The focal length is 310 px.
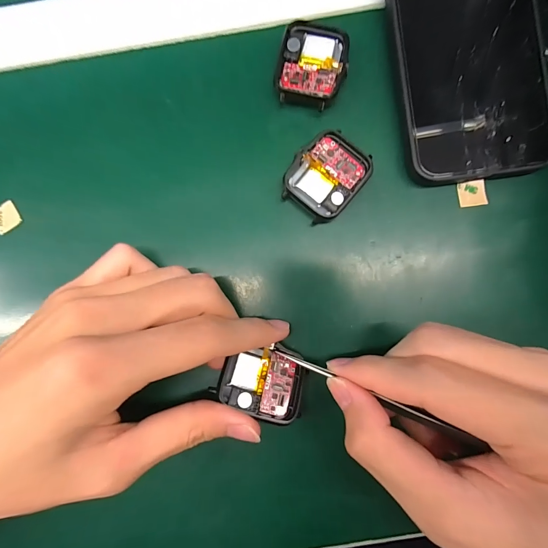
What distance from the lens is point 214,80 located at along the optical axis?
187 mm

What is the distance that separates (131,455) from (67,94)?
20.9 centimetres

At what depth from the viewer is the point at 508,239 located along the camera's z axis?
8.56 inches

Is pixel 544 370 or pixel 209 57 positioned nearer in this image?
pixel 544 370

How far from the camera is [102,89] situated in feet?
0.63

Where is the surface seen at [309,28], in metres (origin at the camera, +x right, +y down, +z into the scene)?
(0.020, -0.140, 0.177)

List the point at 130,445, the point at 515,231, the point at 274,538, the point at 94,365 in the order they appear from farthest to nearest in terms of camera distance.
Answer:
the point at 515,231, the point at 274,538, the point at 130,445, the point at 94,365

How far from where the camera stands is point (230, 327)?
14.1 centimetres

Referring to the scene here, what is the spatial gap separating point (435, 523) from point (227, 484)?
10.6cm

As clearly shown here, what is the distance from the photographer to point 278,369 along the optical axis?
166 mm

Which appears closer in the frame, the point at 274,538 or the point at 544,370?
the point at 544,370

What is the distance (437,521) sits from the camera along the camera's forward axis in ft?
0.38

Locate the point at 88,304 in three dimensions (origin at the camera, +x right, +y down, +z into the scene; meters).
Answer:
(-0.073, 0.012, 0.123)

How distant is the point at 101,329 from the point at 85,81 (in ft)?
0.54

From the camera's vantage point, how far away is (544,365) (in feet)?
0.37

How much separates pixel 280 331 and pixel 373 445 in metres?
0.07

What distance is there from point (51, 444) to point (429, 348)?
147mm

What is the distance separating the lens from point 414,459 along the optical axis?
122mm

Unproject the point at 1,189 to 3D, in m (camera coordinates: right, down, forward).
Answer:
(-0.163, -0.051, 0.186)

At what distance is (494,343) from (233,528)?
16.6cm

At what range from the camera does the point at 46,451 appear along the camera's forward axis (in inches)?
4.33

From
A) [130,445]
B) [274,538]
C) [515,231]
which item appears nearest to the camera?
[130,445]

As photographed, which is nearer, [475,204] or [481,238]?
[475,204]
